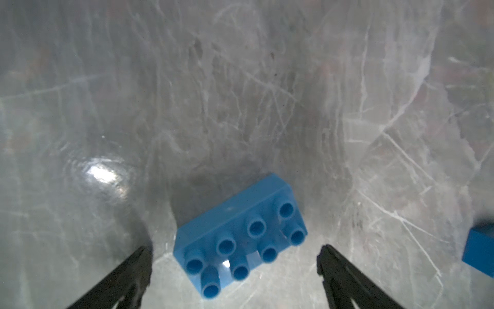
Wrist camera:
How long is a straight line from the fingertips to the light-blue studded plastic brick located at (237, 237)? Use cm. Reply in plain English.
From the end effector fingertips to the light-blue studded plastic brick located at (237, 237) it is 1.4 centimeters.

